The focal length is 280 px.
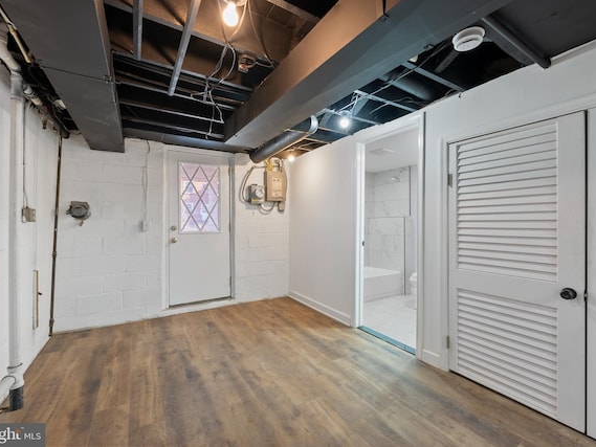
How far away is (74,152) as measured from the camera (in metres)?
3.07

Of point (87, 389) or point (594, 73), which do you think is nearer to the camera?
point (594, 73)

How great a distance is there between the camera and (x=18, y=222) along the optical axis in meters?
1.90

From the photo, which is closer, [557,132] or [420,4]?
[420,4]

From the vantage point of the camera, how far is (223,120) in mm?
2940

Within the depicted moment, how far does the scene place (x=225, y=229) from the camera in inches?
156

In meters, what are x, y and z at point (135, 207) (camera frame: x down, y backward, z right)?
(-0.19, -3.37, -1.93)

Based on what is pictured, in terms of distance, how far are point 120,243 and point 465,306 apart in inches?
140

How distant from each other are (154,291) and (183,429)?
2.17 meters

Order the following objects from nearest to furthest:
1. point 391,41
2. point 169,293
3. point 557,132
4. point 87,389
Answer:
point 391,41 → point 557,132 → point 87,389 → point 169,293

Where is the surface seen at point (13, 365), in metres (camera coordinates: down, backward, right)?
(0.91, -1.83, -1.81)

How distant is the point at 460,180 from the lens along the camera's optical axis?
6.64 ft

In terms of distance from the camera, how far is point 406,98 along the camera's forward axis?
7.85ft

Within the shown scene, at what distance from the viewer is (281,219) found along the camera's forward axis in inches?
169

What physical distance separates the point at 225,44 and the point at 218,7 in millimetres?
182

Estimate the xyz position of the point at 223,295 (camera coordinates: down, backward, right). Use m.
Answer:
(1.02, -3.93, -1.04)

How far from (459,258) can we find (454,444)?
3.80 ft

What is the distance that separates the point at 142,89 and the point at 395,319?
3533 mm

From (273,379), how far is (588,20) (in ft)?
9.18

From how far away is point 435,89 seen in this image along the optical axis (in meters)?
2.29

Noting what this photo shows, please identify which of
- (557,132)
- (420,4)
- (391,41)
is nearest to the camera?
(420,4)

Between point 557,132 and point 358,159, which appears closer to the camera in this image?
point 557,132

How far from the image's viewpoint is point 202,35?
62.0 inches
